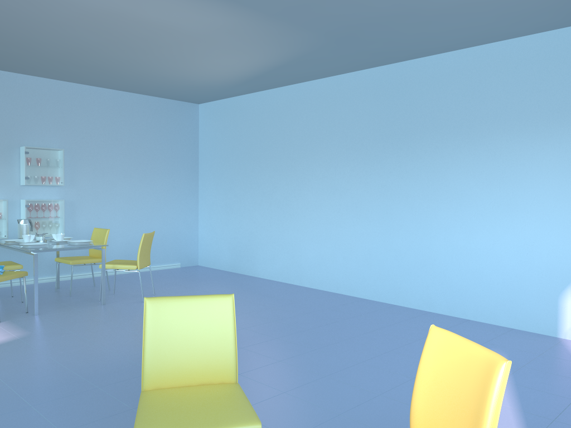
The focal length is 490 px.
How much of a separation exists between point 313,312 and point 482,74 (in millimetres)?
2689

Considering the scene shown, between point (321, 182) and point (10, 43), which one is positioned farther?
point (321, 182)

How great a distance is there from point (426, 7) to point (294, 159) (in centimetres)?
273

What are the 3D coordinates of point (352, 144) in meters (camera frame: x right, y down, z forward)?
(0.74, -0.77, 5.46)

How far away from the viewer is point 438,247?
4652 mm

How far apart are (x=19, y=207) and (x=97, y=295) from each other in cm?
155

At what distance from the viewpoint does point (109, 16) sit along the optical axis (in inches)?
155

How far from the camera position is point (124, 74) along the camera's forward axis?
5795mm

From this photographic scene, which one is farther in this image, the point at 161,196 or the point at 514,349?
the point at 161,196

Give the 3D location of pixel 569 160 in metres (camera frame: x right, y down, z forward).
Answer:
(2.26, -0.43, 3.93)

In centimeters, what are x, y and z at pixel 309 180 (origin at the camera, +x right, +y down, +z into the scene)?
(28, -40, 589)

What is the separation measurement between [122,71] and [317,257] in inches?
122

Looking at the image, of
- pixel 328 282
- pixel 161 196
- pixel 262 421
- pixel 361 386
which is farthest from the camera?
pixel 161 196

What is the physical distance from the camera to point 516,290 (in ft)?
13.5

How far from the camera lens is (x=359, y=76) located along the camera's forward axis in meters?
5.50

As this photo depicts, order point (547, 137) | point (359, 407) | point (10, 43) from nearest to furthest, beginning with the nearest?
point (359, 407) → point (547, 137) → point (10, 43)

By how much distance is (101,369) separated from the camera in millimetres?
3071

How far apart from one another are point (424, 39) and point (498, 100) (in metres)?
0.85

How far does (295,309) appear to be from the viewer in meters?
4.76

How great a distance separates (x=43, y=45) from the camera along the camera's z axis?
470 centimetres

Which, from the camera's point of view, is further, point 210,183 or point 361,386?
point 210,183

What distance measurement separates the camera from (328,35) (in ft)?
14.2

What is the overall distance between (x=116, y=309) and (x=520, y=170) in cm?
384
